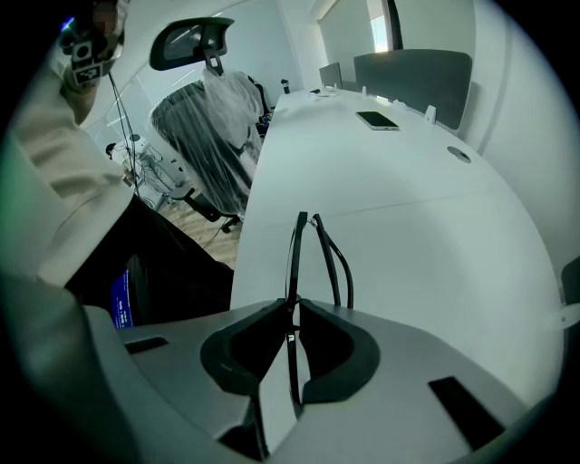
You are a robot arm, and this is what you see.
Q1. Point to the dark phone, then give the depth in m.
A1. (x=378, y=120), 0.285 m

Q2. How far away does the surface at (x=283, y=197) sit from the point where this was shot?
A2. 0.207 m

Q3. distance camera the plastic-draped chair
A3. 0.393 m

